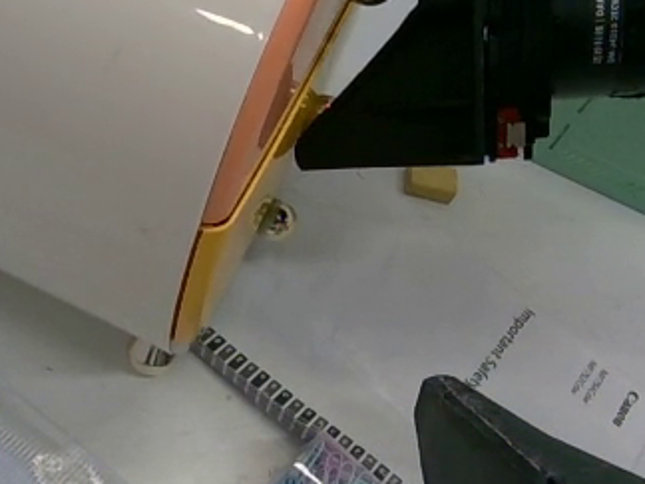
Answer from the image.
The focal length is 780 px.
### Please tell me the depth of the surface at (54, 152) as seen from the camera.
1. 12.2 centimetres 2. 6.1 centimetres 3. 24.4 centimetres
3

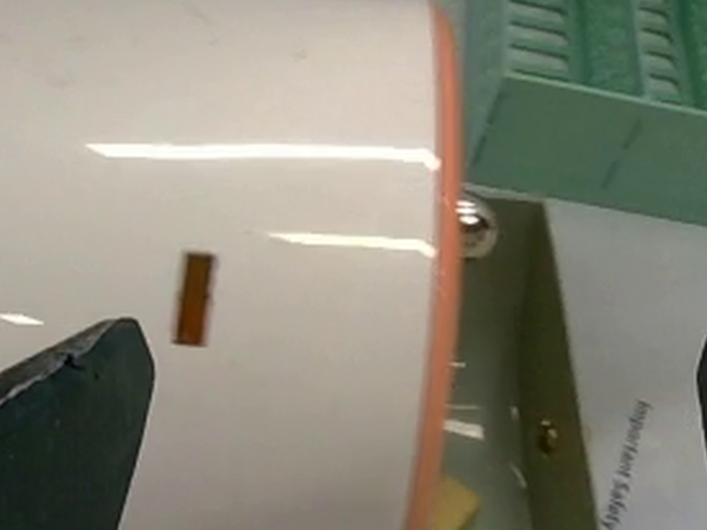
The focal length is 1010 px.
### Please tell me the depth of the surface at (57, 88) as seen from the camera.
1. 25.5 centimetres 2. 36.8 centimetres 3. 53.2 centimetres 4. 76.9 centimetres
1

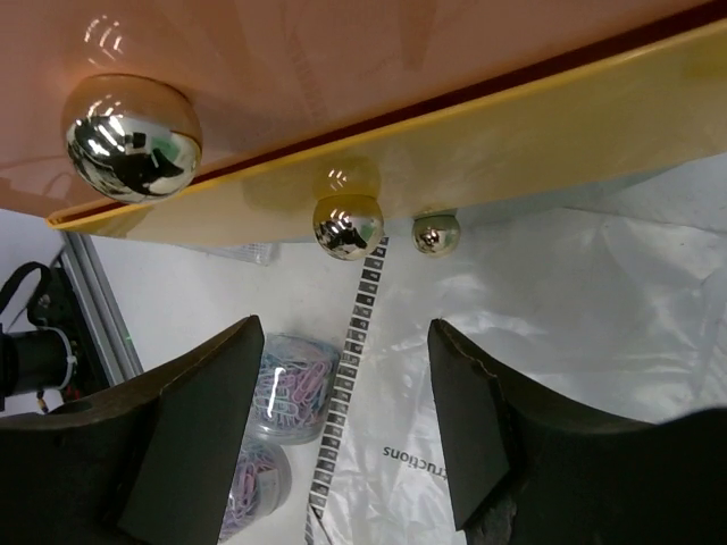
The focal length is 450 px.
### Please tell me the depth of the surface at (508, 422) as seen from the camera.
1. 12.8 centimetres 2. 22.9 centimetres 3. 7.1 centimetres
3

